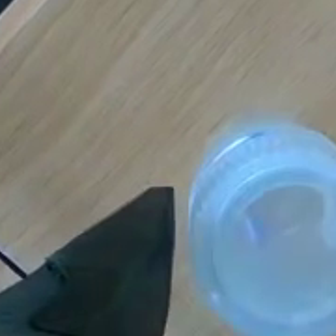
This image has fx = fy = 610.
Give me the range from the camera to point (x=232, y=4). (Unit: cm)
14.3 cm

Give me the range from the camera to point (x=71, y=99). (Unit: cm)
15.0 cm

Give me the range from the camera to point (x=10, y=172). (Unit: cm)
15.4 cm

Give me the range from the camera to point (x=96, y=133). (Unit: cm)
15.1 cm

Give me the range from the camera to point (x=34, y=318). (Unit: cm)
6.4 cm

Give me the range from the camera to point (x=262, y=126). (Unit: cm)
14.7 cm

